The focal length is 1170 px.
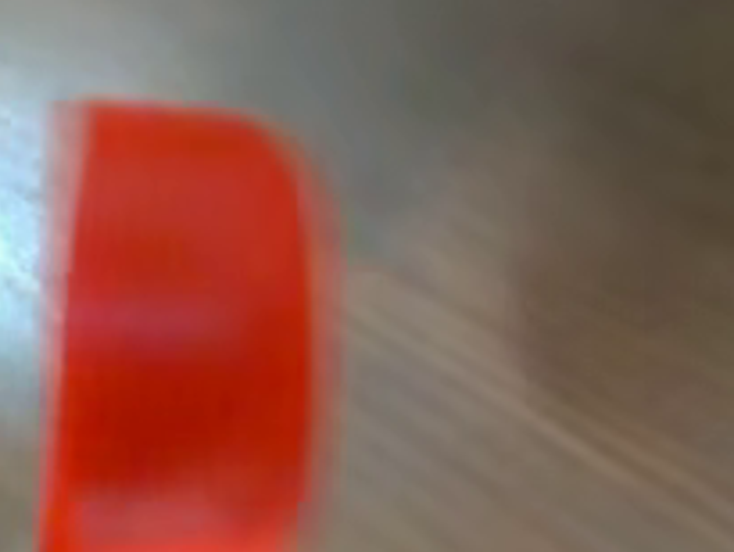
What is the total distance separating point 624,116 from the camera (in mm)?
176

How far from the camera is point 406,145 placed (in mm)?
191

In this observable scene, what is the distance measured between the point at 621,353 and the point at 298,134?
0.062 metres

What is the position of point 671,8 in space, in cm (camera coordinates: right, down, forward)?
(4.0, -3.7, 17.3)

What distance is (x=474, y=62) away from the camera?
0.186m

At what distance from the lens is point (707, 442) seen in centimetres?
17.0

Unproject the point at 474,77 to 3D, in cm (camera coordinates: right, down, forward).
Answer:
(1.5, -3.0, 18.6)

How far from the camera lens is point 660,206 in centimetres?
17.3

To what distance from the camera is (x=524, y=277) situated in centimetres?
18.2

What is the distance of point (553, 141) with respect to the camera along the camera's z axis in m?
0.180

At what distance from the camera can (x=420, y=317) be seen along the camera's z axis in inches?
7.43

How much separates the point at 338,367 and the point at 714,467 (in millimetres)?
56

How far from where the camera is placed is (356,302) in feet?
0.637

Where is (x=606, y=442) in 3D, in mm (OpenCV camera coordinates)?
(31, 23, 176)
